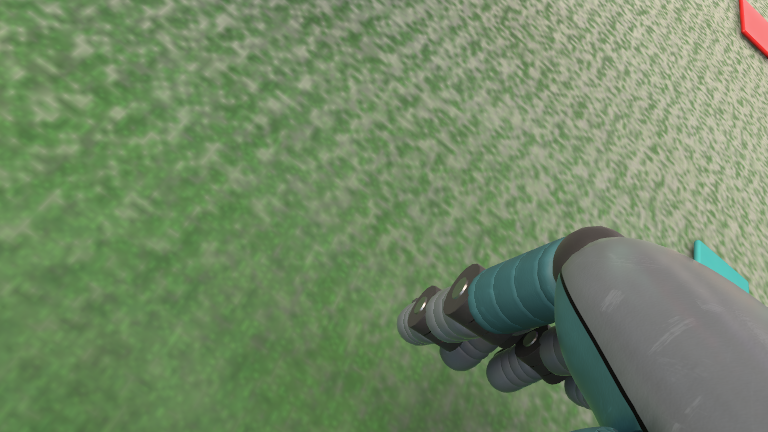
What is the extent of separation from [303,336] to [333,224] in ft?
0.177

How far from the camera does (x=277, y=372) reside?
24.6 centimetres

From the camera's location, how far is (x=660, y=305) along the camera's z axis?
4.20 inches

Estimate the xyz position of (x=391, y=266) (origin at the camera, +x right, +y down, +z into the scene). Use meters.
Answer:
(0.003, 0.022, 0.300)

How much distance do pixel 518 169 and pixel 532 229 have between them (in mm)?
38

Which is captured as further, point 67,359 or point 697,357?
point 67,359

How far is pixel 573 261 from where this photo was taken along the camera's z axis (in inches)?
5.18

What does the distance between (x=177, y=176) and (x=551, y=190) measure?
0.716ft

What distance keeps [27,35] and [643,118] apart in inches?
15.93

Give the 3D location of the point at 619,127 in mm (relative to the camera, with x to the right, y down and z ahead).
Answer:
(161, -60, 479)

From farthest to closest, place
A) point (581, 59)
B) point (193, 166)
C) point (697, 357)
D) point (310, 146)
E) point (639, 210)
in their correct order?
point (581, 59) > point (639, 210) > point (310, 146) > point (193, 166) > point (697, 357)

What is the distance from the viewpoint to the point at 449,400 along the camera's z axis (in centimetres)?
28.3

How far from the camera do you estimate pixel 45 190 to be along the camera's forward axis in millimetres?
231

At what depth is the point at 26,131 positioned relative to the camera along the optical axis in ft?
0.776

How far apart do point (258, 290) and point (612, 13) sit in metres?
0.429

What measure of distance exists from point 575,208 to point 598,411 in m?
0.307

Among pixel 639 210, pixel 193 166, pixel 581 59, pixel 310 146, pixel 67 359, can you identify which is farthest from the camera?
pixel 581 59

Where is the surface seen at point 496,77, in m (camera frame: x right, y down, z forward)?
(0.067, -0.083, 0.420)

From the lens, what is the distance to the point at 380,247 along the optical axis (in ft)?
0.991

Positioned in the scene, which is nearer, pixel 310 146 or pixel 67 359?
pixel 67 359

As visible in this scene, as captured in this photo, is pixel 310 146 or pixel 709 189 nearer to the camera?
pixel 310 146

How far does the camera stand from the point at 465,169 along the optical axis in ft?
1.185

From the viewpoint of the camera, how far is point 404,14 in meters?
0.397
